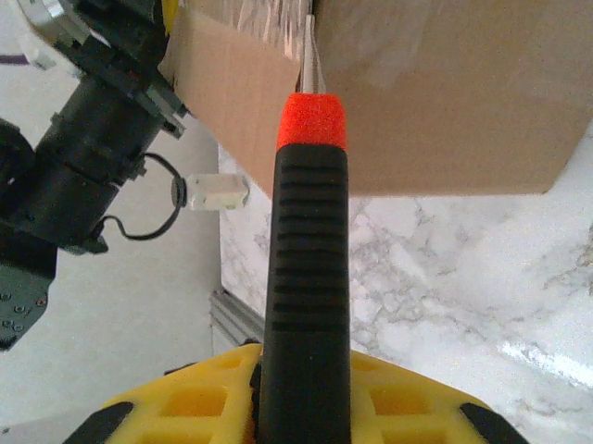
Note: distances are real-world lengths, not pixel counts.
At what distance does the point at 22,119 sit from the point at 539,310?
711mm

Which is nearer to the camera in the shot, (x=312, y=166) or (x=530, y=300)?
(x=312, y=166)

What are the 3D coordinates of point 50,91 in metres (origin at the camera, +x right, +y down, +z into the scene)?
(-0.399, -0.218, 0.585)

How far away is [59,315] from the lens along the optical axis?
62.2cm

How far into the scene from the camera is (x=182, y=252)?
2.368 feet

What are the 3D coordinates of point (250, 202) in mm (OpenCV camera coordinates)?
(-69, -35, 550)

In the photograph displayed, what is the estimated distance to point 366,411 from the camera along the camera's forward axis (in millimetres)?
62

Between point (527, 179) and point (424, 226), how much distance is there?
0.096 m

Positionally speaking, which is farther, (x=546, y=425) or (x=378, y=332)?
(x=378, y=332)

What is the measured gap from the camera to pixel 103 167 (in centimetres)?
23.9

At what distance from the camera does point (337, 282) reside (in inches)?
2.49

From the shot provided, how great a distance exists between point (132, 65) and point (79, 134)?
5.9 cm

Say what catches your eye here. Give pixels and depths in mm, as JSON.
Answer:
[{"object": "utility knife", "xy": [305, 278], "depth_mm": 63}, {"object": "box", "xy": [445, 92], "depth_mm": 128}]

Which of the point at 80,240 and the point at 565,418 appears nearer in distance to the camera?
the point at 565,418

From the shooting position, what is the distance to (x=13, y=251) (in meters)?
0.228

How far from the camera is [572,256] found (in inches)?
7.34

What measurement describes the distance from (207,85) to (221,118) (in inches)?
1.03

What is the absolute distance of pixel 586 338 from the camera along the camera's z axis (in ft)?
0.602
